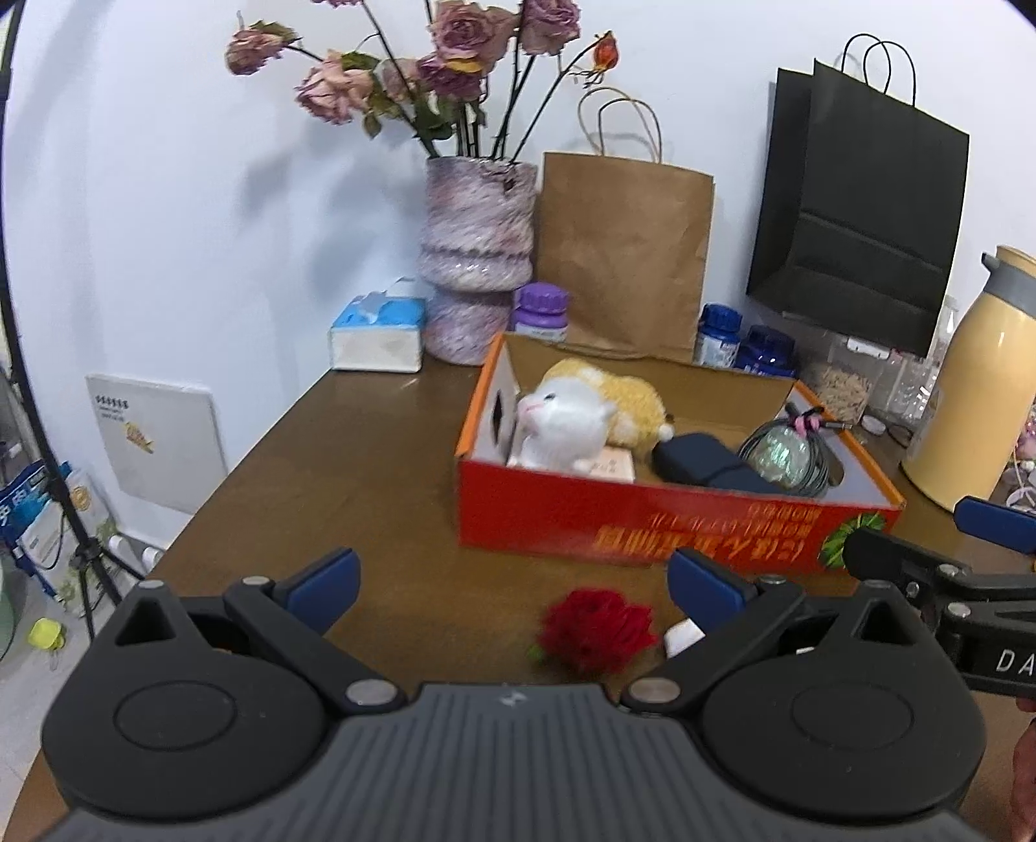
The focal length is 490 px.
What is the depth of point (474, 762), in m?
0.046
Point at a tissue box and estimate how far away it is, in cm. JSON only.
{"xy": [375, 334], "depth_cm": 50.1}
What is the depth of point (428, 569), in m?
0.287
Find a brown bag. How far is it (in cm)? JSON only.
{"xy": [623, 229], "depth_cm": 50.1}
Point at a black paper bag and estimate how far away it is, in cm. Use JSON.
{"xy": [865, 173], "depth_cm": 38.9}
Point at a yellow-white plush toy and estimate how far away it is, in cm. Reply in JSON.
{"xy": [638, 425], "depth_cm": 36.1}
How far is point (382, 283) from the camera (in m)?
0.635
